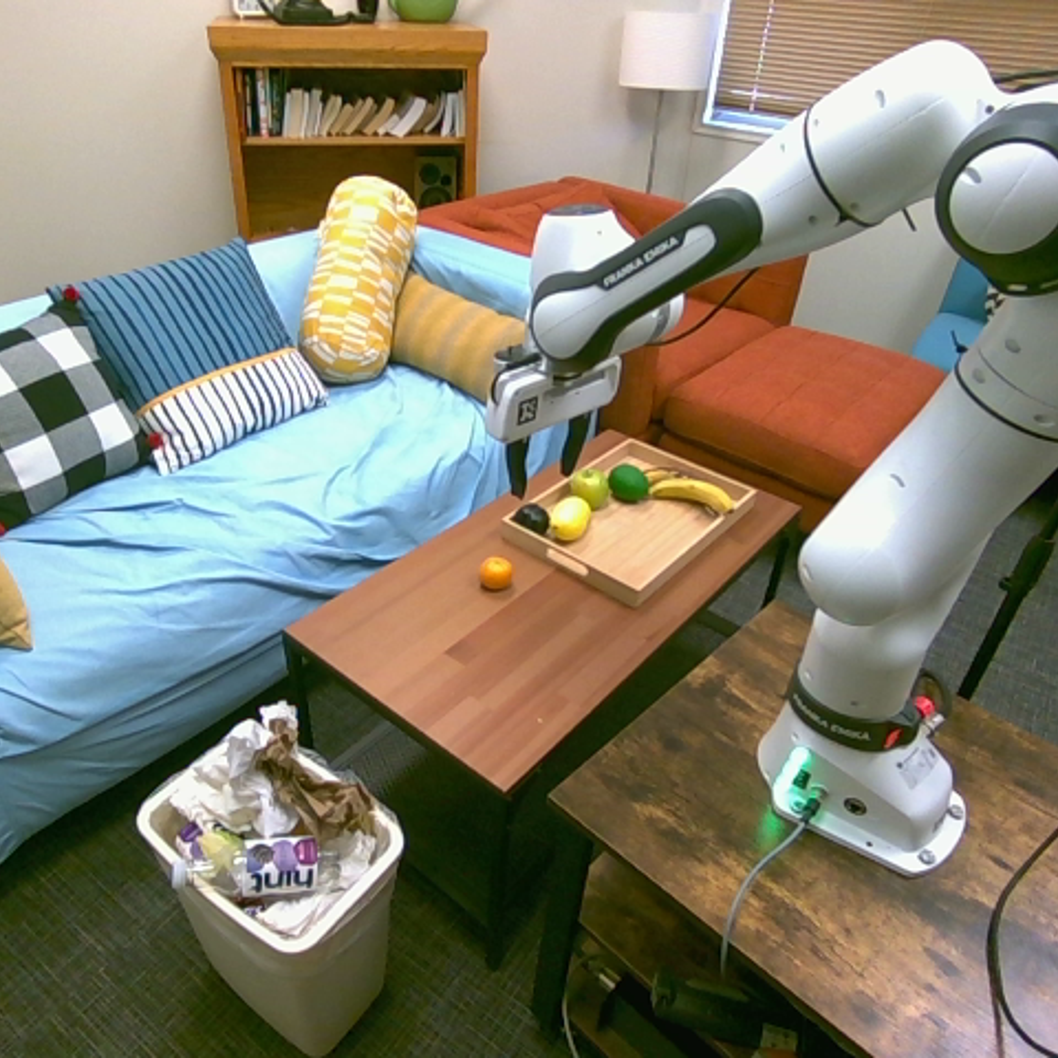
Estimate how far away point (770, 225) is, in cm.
72.3
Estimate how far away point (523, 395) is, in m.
0.999
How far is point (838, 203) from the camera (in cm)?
69.8
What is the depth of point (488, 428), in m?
1.022
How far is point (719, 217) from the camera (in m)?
0.727
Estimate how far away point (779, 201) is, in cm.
71.4
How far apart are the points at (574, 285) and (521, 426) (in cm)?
22.5
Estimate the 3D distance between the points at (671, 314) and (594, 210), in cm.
13.7
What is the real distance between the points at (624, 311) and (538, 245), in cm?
18.4
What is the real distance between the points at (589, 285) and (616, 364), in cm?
26.7
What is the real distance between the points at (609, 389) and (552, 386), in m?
0.108
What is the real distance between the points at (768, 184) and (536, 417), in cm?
38.8
